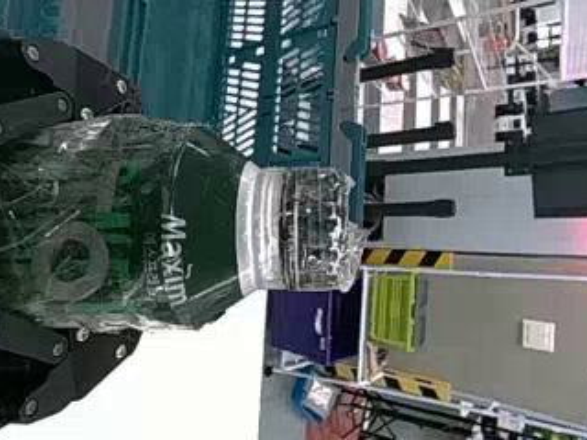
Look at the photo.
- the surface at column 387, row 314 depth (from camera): 1818 mm.
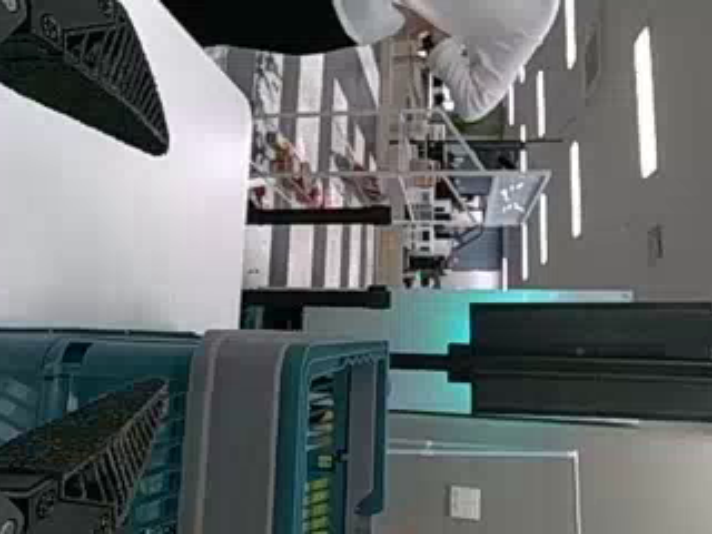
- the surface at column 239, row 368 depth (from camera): 231 mm.
